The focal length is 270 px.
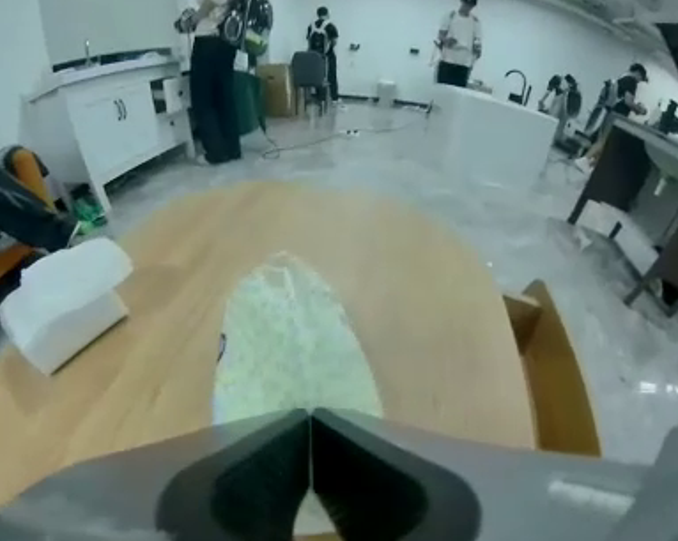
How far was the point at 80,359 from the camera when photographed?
0.165 metres

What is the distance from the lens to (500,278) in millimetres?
1020

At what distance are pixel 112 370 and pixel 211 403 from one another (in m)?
0.097

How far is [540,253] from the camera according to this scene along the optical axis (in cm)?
119.2

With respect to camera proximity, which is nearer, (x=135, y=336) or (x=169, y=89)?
(x=135, y=336)

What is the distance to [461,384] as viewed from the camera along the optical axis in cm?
20.2

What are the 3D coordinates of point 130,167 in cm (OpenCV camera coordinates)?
(-127.1, -65.7, 129.0)

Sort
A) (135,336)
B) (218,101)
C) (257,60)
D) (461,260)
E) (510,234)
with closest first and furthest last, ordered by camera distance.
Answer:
(135,336) → (461,260) → (510,234) → (218,101) → (257,60)

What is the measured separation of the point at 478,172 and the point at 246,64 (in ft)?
10.167

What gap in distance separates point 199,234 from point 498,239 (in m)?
1.337

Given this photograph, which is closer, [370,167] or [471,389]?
[471,389]

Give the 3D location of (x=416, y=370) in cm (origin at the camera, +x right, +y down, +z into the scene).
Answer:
(6.5, 8.1, 21.0)

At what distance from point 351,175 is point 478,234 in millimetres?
831

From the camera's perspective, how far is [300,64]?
2.601 meters

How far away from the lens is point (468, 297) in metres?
0.277

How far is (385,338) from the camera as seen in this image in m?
0.231

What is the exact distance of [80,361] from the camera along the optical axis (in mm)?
164

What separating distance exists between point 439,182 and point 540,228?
675 mm

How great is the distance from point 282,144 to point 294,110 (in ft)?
4.593

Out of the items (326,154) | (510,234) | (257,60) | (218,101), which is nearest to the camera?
(510,234)

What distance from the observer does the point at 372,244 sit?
0.332 meters

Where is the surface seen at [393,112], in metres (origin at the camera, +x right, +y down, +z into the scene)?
(0.857, -2.333, 3.636)
